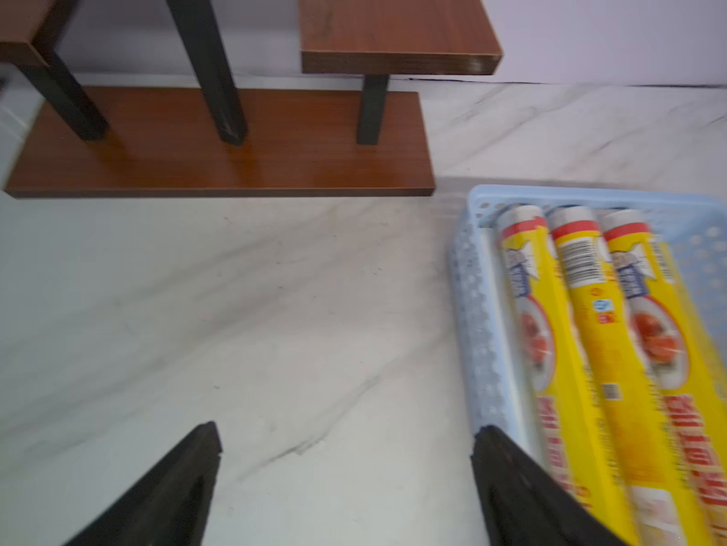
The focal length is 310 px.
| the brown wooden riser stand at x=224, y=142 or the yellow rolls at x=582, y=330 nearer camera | the yellow rolls |
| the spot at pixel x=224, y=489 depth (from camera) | 9.5 in |
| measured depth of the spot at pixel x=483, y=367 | 10.3 in |
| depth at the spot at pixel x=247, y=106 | 14.9 in |
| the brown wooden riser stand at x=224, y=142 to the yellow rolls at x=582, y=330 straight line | 16.2 in |
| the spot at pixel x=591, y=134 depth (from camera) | 17.7 in |
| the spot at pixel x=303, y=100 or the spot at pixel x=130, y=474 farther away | the spot at pixel x=303, y=100 |
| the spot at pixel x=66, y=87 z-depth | 11.2 in |
